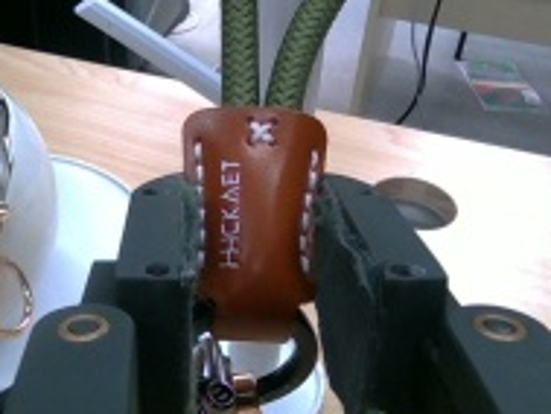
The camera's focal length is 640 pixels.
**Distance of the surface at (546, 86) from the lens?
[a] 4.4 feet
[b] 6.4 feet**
b

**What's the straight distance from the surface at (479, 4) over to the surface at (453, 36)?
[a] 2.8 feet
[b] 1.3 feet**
a

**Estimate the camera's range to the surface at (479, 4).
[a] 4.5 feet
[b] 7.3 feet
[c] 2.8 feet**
a

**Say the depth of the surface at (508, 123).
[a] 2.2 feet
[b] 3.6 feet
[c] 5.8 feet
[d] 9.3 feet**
c

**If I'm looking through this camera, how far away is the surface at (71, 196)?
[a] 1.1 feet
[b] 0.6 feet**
a

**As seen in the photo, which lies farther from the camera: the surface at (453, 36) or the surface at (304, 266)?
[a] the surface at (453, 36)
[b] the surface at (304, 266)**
a

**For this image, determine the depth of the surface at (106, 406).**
0.2 feet

